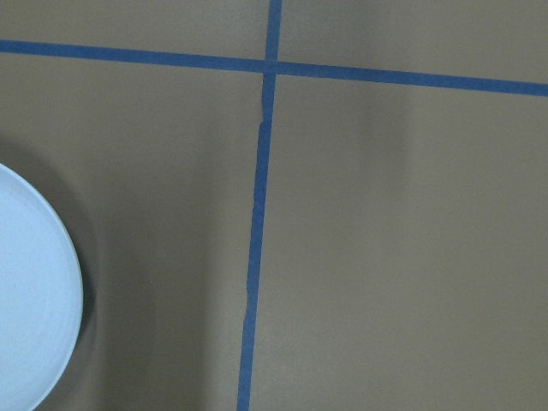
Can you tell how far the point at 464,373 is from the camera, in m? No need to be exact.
I'd say 0.33 m.

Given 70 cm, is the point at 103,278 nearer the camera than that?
yes

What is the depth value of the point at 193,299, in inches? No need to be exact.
I'd say 13 in.

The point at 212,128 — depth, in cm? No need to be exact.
Somewhere near 32 cm.

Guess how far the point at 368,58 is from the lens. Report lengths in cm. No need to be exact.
Its depth is about 32 cm.

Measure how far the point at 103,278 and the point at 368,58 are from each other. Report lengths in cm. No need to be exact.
It's about 28 cm.

